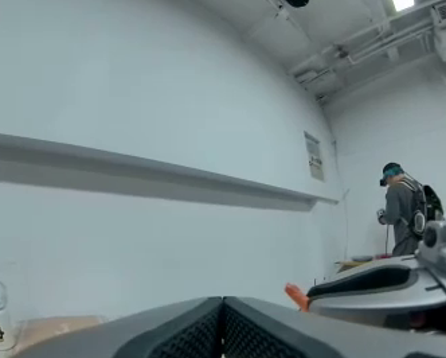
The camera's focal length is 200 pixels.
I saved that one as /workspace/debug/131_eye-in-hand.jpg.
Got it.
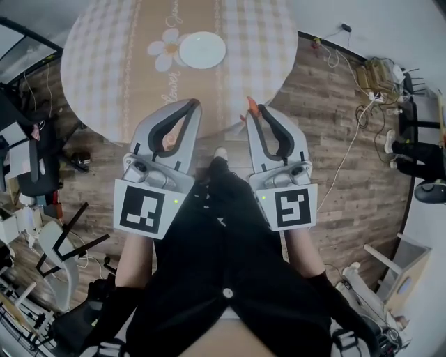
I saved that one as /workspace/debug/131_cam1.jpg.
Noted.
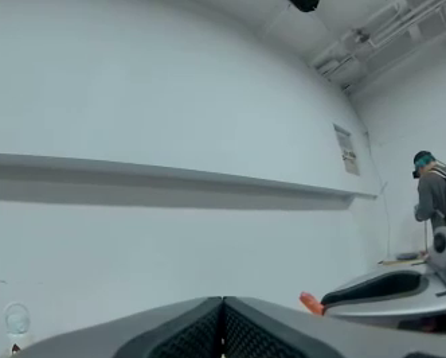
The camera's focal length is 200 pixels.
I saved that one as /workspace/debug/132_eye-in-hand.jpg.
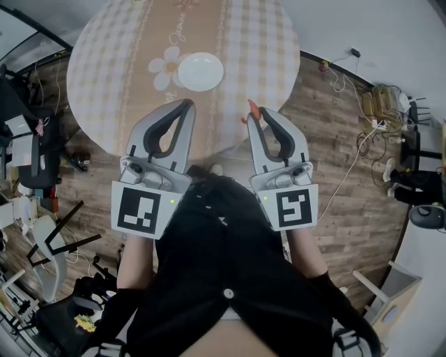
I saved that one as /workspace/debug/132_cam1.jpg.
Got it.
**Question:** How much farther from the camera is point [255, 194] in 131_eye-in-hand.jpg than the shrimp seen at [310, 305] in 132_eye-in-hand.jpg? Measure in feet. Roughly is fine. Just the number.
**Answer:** 4

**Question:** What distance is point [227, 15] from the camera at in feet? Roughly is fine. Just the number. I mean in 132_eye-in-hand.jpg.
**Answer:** 5

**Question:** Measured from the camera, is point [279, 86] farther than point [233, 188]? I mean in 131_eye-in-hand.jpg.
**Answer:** Yep.

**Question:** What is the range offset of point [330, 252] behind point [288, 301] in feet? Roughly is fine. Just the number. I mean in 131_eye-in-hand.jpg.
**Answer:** 2

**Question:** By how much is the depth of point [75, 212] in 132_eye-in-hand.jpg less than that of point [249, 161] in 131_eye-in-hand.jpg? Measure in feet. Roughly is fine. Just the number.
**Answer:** 2

